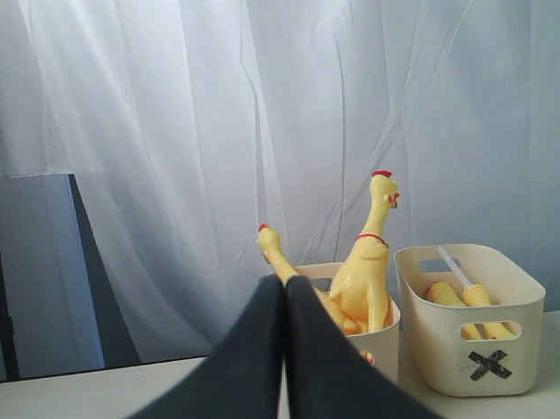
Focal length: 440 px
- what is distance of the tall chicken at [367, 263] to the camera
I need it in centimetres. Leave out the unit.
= 63.8
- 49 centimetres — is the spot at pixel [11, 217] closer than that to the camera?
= No
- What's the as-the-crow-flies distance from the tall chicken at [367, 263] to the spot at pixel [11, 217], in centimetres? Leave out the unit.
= 87.3
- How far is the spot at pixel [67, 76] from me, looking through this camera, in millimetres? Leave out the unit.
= 836
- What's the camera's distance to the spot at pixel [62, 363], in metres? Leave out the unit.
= 1.177
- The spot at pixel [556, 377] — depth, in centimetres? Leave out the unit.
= 65.1
